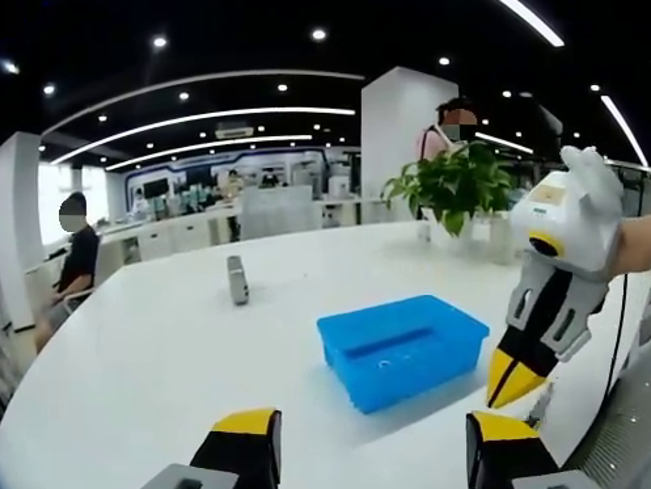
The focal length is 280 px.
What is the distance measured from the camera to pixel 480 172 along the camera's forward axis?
655mm

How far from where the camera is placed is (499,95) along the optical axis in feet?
10.334

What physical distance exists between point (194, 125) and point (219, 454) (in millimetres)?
5801

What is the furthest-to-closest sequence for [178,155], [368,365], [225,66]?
[178,155] > [225,66] > [368,365]

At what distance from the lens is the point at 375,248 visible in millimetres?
849

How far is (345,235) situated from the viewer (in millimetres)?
1083

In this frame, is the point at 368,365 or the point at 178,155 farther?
the point at 178,155

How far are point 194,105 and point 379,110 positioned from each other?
306.0cm

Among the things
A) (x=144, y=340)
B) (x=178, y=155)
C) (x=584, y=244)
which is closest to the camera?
(x=584, y=244)

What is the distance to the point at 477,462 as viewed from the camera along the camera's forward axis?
60 mm

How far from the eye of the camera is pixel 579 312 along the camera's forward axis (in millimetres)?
126

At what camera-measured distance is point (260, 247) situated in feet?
3.222

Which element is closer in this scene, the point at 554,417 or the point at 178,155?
the point at 554,417

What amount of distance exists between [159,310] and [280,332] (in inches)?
12.35

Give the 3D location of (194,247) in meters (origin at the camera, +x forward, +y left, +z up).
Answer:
(2.465, 1.274, 0.009)

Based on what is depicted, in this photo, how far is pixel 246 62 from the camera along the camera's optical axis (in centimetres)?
288.9

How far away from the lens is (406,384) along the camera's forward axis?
230 mm

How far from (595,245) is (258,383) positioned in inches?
13.47

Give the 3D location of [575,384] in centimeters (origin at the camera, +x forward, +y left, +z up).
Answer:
(18.7, -28.2, -15.5)

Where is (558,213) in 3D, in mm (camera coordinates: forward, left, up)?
(119, -134, 24)

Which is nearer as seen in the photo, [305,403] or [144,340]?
[305,403]

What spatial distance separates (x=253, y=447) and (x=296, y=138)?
5388 mm

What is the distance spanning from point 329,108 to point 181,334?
5047 millimetres
